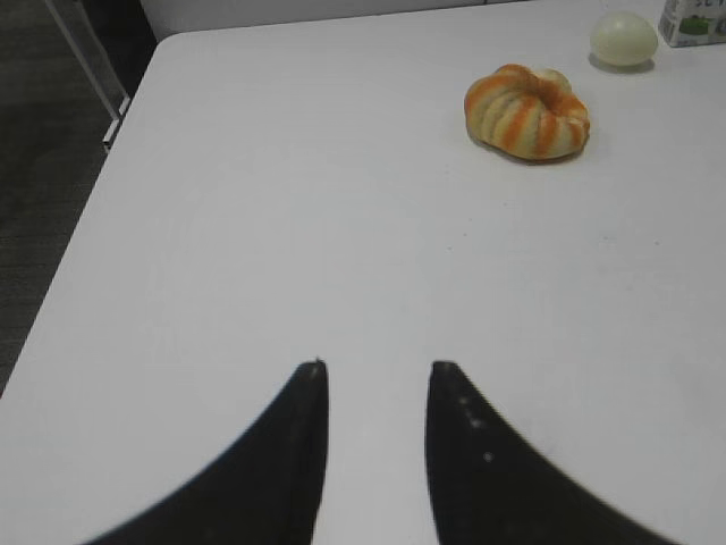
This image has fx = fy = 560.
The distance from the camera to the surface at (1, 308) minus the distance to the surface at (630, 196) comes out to 0.97 m.
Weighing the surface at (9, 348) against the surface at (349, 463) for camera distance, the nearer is the surface at (349, 463).
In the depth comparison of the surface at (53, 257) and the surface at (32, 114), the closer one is the surface at (53, 257).
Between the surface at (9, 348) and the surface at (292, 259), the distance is 1.19 m.
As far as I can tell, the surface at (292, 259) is 0.40 m from the camera.
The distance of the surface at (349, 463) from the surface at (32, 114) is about 1.95 m.
